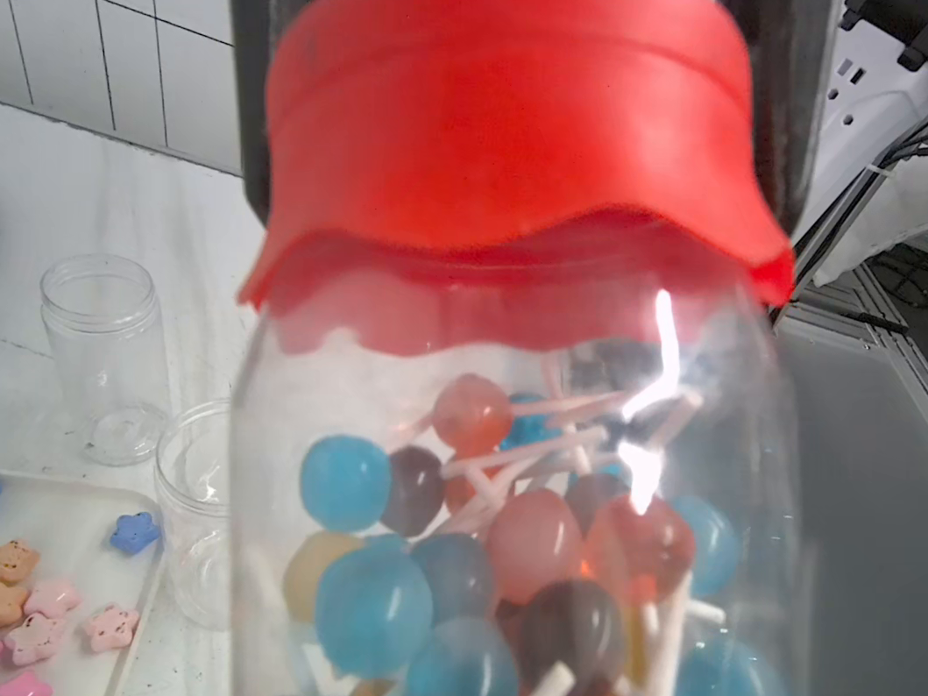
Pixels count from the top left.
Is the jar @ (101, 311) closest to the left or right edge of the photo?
Left
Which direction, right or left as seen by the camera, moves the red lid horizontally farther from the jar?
Right
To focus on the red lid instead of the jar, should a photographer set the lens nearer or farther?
Nearer
